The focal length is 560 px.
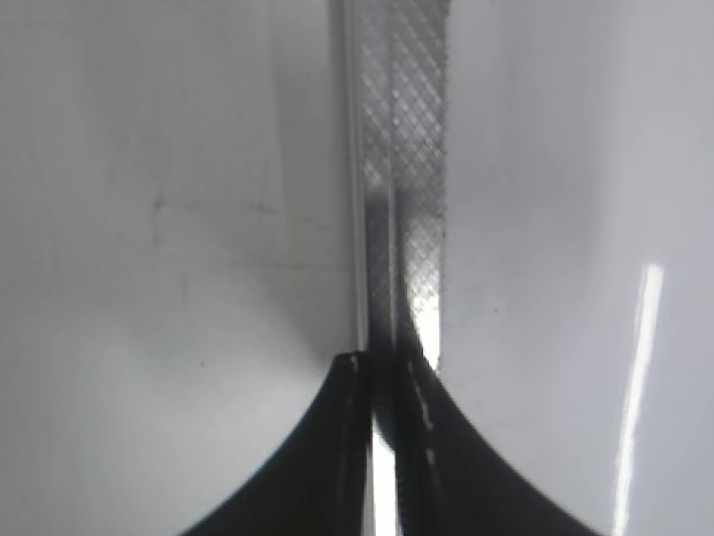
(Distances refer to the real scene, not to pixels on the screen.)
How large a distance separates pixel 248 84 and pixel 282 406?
0.229 ft

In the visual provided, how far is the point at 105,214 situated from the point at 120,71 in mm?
27

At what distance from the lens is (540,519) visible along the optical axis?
66mm

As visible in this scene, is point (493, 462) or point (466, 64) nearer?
point (493, 462)

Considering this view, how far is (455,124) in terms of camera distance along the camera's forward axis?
0.109 meters

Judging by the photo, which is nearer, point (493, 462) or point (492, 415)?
point (493, 462)

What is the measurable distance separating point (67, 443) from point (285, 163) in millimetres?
77

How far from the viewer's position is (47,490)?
0.128 m

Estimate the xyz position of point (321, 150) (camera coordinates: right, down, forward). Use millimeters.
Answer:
(-7, -23, 109)

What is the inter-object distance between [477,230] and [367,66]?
40mm

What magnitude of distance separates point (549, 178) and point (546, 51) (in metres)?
0.025

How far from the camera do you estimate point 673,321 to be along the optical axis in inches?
5.15

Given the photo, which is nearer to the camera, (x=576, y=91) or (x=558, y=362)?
(x=576, y=91)

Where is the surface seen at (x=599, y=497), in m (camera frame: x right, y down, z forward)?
(0.062, 0.058, 0.147)

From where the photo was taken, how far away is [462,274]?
0.120m

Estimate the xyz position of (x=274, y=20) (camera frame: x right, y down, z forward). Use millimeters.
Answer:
(-15, -44, 100)

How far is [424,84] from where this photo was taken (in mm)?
105

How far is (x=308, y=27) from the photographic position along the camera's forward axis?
10.1 centimetres

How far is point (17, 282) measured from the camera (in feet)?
0.363

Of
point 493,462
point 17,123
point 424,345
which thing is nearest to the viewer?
point 493,462

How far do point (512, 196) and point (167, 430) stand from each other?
0.295 ft

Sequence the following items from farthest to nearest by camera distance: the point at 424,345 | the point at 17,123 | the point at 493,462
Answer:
the point at 424,345 > the point at 17,123 > the point at 493,462

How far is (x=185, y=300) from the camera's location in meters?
0.117
